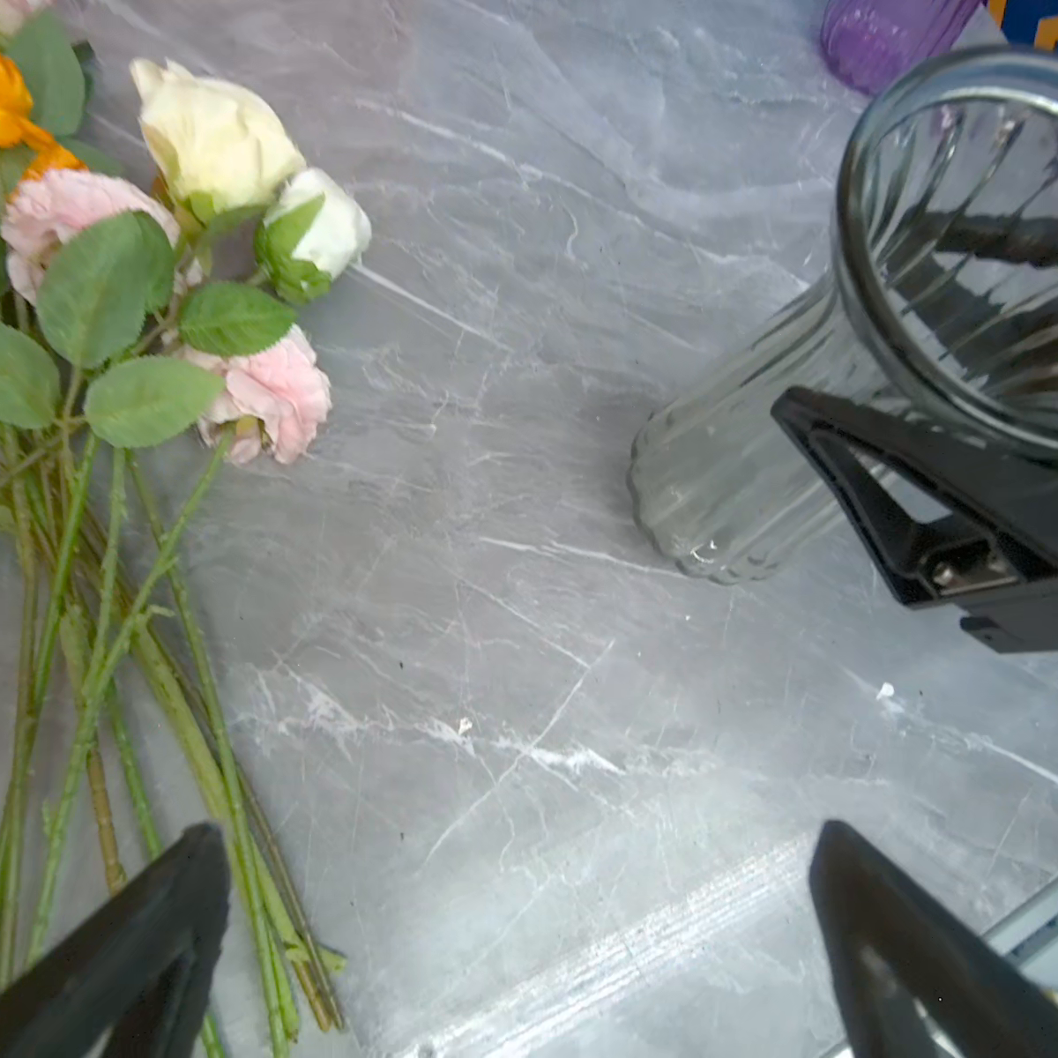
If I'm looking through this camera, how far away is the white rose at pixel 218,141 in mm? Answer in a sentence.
The distance between the lens and the white rose at pixel 218,141 is 281 millimeters.
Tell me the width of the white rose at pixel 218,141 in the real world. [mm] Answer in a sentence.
The true width of the white rose at pixel 218,141 is 59 millimeters.
